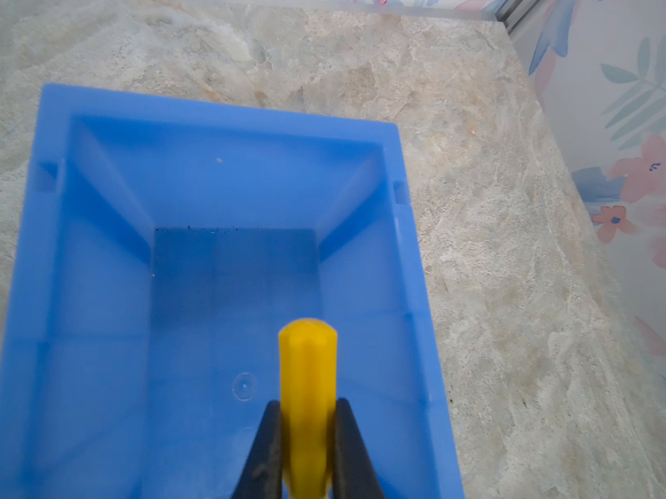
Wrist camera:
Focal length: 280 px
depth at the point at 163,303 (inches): 7.3
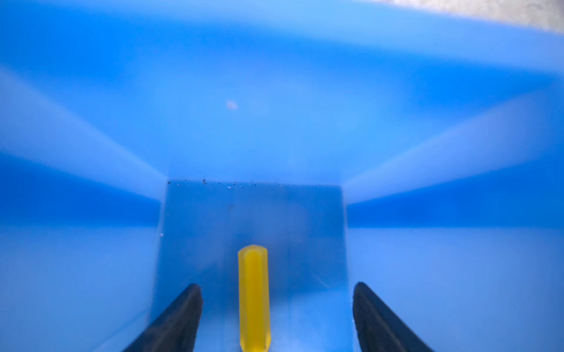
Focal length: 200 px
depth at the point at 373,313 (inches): 2.9
